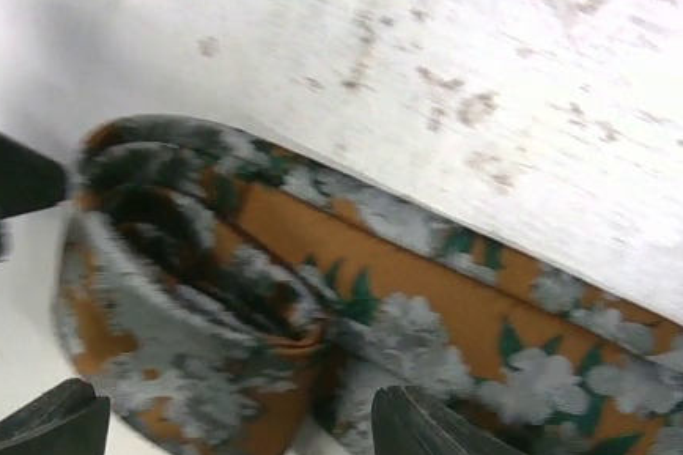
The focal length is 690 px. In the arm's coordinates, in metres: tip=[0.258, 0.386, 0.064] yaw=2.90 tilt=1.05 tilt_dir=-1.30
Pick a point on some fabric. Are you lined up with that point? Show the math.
Fabric: at (271, 292)
Going straight down, the gripper lands at: (360, 375)
Error right in the picture ≈ -0.027 m
Error up in the picture ≈ 0.023 m
Picture right, in the arm's axes = (cos(yaw), sin(yaw)) = (cos(2.90), sin(2.90)) = (-0.971, 0.239)
Picture up, in the arm's axes = (-sin(yaw), cos(yaw)) = (-0.239, -0.971)
Move = error right × picture right + error up × picture up = -0.027 × (-0.971, 0.239) + 0.023 × (-0.239, -0.971) = (0.021, -0.029) m
Goal = tip + move = (0.258, 0.386) + (0.021, -0.029) = (0.279, 0.357) m
Length of the move = √(0.021² + (-0.029)²) = 0.036 m
Lined up (within 0.02 m)? 0.036 ≥ 0.02, so no
